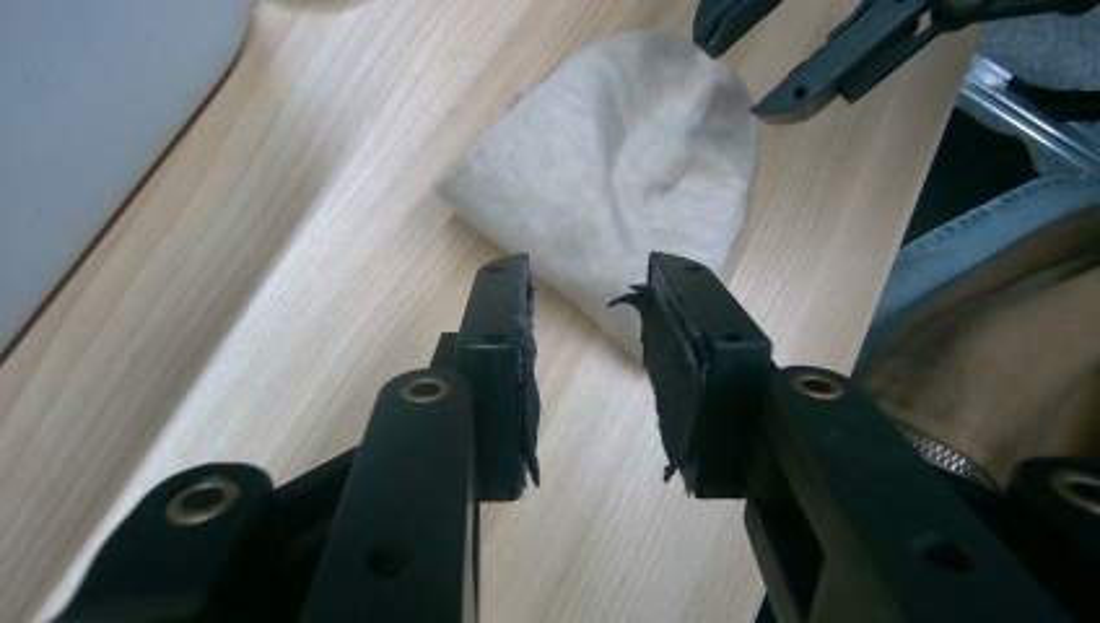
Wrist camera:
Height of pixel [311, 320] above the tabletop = 0.000 metres
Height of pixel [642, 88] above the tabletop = 0.020 metres
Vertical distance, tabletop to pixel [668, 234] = 0.016 metres
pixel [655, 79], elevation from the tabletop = 0.018 metres
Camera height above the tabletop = 0.171 metres
